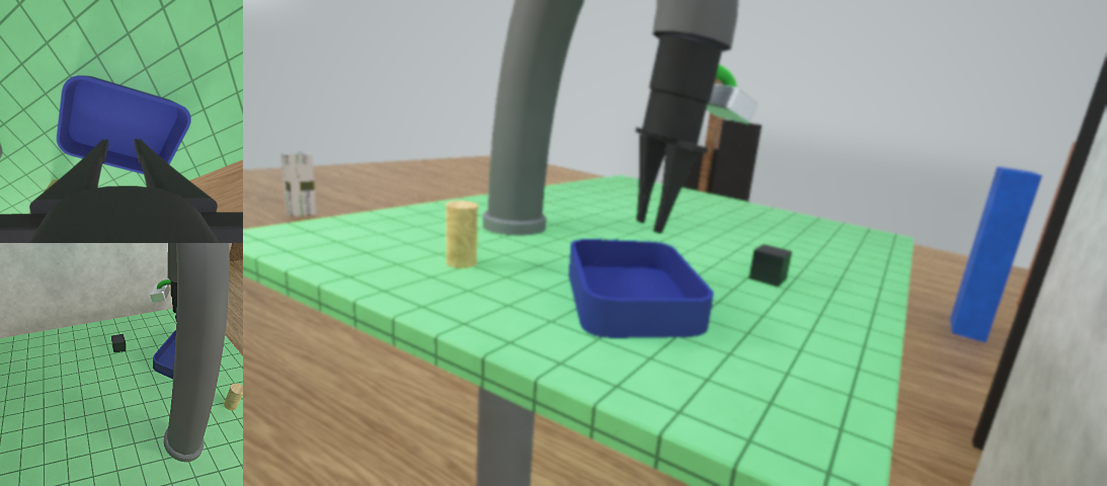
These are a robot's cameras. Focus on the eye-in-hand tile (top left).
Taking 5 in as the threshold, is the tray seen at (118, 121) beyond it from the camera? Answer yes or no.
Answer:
yes
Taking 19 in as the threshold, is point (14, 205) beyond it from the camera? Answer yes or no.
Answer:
no
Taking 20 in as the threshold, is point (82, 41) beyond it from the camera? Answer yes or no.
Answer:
no
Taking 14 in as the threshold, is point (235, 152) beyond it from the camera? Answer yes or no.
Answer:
no
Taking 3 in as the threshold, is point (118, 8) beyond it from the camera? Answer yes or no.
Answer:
yes
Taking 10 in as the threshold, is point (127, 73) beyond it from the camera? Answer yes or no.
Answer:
no
